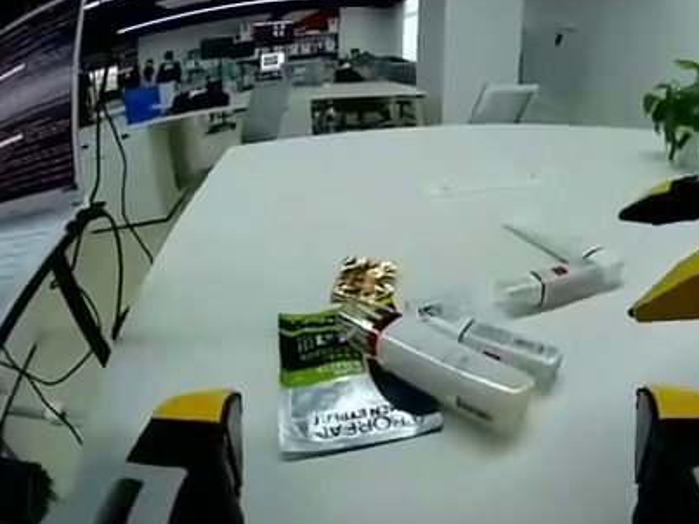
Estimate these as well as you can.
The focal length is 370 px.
From where the picture was taken, pixel [292, 403] is about 0.9 ft away.
Measured from the camera, the farther of the white table seen at [396, 505] and pixel [344, 205] is pixel [344, 205].
The camera's distance to pixel [155, 131] comes out to 7.5 ft.
The vector from the white table seen at [396, 505] to pixel [368, 19] has a length of 23.2 ft.
In the real scene, pixel [273, 30] and pixel [292, 403] are separated by 18.1 ft, point to point.
Between pixel [606, 115] and pixel [405, 467], the one closer to the camera is pixel [405, 467].
Looking through the camera, pixel [368, 19] is about 18.5 ft away.
